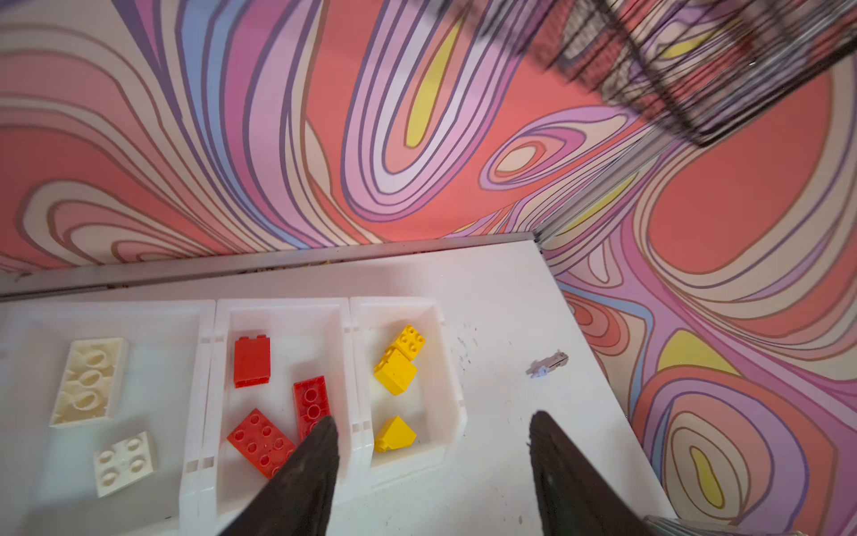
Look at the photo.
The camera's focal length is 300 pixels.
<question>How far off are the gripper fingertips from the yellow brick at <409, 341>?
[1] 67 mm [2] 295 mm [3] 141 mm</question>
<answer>[2]</answer>
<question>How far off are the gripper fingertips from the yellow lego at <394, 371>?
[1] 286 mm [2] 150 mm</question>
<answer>[1]</answer>
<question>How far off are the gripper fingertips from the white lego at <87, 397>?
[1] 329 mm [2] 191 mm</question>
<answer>[1]</answer>
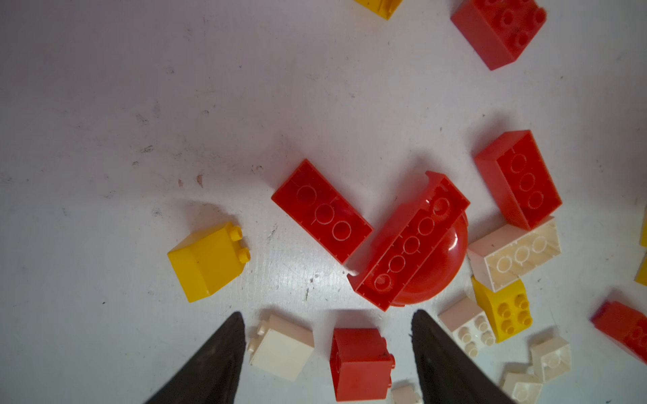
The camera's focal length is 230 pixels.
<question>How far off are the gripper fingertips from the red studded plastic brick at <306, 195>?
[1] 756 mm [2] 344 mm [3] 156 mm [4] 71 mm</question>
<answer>[4]</answer>
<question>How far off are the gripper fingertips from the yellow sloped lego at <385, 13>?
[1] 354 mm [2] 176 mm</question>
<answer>[2]</answer>
